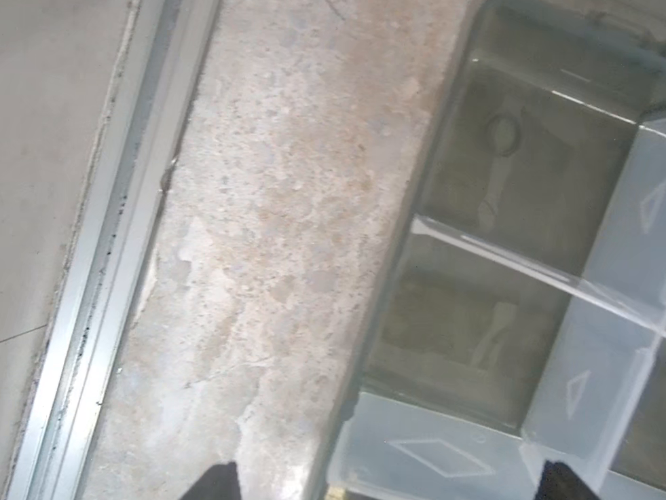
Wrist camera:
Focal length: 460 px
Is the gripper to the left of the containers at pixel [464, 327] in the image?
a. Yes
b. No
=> a
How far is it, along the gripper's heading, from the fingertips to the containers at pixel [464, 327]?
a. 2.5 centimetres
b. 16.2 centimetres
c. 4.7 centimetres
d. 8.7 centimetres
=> d
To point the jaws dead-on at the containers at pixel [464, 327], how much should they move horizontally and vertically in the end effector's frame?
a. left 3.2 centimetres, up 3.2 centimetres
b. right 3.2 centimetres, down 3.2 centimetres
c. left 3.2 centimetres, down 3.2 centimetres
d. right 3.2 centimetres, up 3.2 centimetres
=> b
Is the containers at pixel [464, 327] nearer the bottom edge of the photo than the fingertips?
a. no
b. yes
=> a
